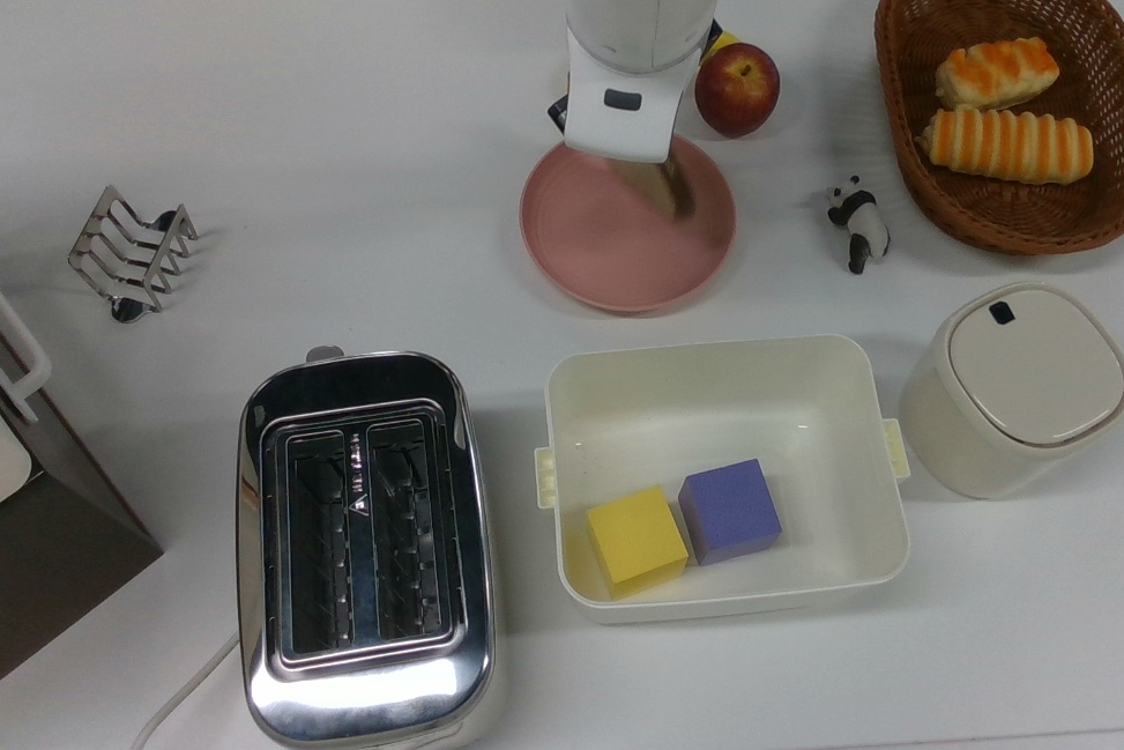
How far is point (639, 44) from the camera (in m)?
0.56
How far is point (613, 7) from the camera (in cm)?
50.5
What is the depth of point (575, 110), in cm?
60.4
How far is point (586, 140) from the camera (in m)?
0.61
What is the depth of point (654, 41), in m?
0.55
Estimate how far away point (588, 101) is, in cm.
60.2
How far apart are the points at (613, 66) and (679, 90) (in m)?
0.04
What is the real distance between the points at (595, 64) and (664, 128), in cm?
5.5
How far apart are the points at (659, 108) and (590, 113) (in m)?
0.04
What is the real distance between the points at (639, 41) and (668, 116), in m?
0.07
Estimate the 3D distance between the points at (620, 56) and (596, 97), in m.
0.04
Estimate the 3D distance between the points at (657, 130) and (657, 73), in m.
0.03
